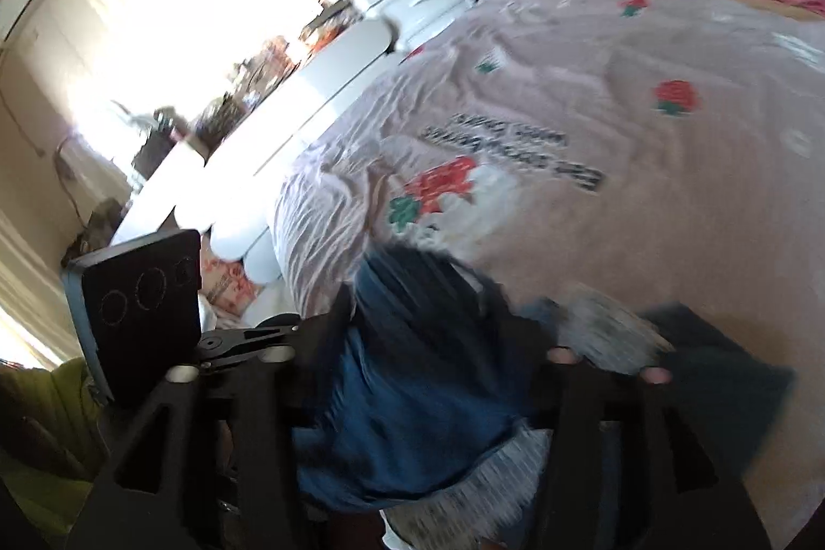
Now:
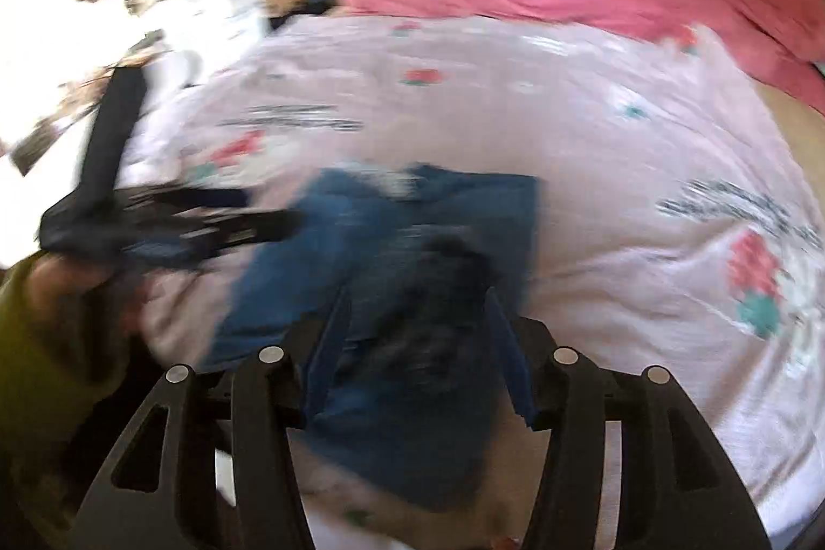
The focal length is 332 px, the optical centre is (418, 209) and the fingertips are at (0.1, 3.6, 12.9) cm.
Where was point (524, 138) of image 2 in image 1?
[805, 255]
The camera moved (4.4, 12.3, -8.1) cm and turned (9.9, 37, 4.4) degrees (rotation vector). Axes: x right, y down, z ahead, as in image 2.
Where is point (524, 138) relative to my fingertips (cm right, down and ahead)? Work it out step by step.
Same point in image 1: (805, 255)
Lens distortion: large, but it mostly cancels out here
With the camera's turn undone = (805, 255) rotated by (-9.9, -37, -4.4) degrees = (498, 277)
Disparity in y = 277 − 138 = 139 px
Pixels from centre = 277 − 209 = 68 px
Depth = (focal length × move down − pixels from centre × move ahead) ÷ disparity = (332 × 12.3 − 68 × (-8.1)) ÷ 139 = (4083.6 − (-550.8)) ÷ 139 = 4634.4 ÷ 139 = 33.3 cm
Right of the camera ≈ 11.3 cm
Down from the camera ≈ -7.5 cm
From the fingertips = (right, down, depth) − fingertips = (11.3, -7.5, 33.3) − (0.1, 3.6, 12.9) = (11.2, -11.1, 20.4) cm
Is that point where the fingertips would close? no
